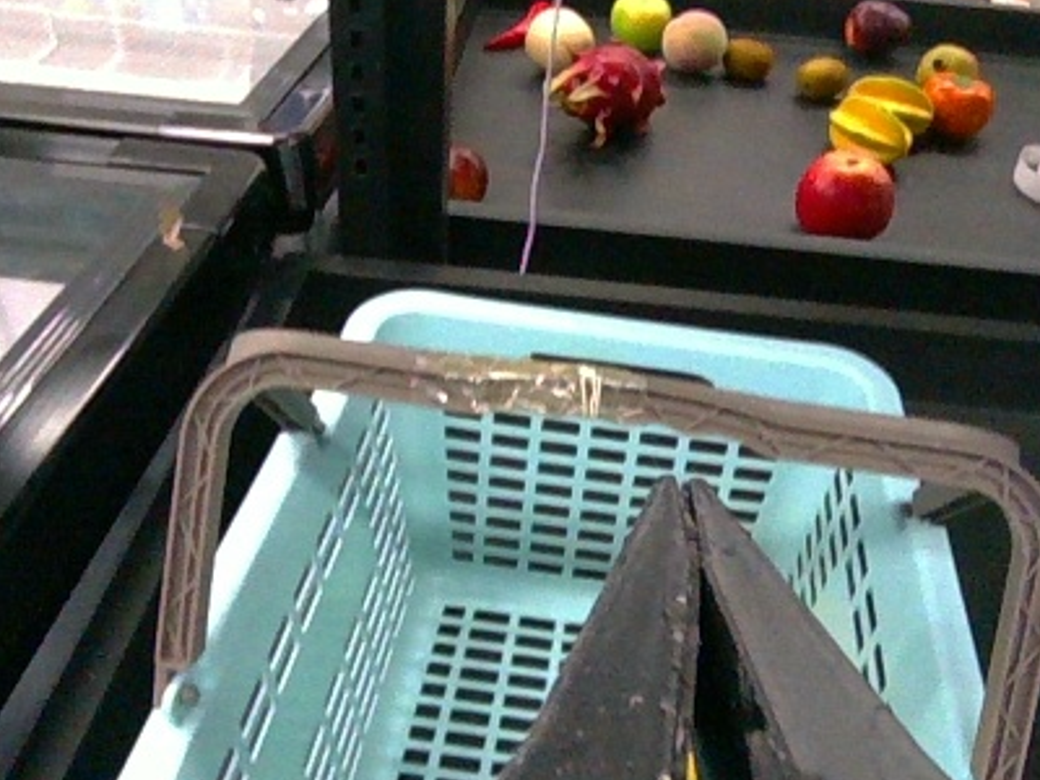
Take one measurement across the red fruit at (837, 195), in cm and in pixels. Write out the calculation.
Real span ~ 9.3 cm
Opposite edges: (796, 195), (893, 195)
Span in pixels = 893 - 796 = 97 px
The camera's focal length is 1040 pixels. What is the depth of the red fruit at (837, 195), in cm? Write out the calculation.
Depth = focal length * real span / span in pixels = 1040 * 9.3 / 97 = 99.7 cm
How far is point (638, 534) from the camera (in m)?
0.090
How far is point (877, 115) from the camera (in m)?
1.205
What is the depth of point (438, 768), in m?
0.551
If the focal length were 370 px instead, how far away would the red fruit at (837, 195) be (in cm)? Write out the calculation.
Depth = focal length * real span / span in pixels = 370 * 9.3 / 97 = 35.5 cm
